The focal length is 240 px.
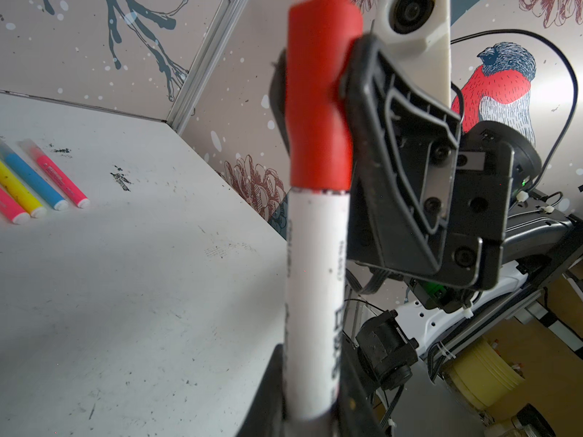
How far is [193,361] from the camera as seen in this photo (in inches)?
12.54

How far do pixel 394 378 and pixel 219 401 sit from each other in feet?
0.771

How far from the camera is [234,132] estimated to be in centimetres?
75.9

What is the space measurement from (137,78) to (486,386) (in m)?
1.138

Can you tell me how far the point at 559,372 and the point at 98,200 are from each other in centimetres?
100.0

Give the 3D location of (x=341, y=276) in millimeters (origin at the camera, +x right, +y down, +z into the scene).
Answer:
(12, 13, 59)

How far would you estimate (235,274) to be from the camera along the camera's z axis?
0.475 metres

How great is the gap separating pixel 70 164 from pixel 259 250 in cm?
35.9

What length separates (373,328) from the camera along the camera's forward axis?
0.380 m

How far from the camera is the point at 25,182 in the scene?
1.156ft

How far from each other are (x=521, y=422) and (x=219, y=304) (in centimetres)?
70.0

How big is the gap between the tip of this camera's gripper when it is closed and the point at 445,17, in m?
0.158

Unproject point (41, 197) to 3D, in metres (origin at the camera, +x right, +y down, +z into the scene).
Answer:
(-0.334, -0.027, 0.353)

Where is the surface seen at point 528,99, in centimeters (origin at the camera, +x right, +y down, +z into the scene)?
(50.6, -23.7, 48.5)

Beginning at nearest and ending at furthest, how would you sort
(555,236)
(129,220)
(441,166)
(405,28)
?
(441,166) < (405,28) < (555,236) < (129,220)

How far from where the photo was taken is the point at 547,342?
0.554 meters

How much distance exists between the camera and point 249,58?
2.277 feet

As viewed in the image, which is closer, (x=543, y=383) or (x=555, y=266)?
(x=555, y=266)

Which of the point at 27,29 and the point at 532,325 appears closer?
the point at 27,29

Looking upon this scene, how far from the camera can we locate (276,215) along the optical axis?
76.7 centimetres

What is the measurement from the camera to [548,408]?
53.9cm

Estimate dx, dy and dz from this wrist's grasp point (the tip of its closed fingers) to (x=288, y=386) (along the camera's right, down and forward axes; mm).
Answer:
(-6, -10, -33)

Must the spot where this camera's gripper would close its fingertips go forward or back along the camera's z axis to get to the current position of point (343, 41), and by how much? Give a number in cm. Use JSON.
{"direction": "back", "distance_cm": 4.6}

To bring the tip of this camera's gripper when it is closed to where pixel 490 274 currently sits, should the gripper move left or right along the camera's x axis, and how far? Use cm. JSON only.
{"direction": "right", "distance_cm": 7.6}

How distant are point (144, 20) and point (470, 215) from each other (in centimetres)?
75.5

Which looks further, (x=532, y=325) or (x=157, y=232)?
(x=532, y=325)

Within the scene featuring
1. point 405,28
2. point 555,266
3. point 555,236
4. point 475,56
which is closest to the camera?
point 405,28
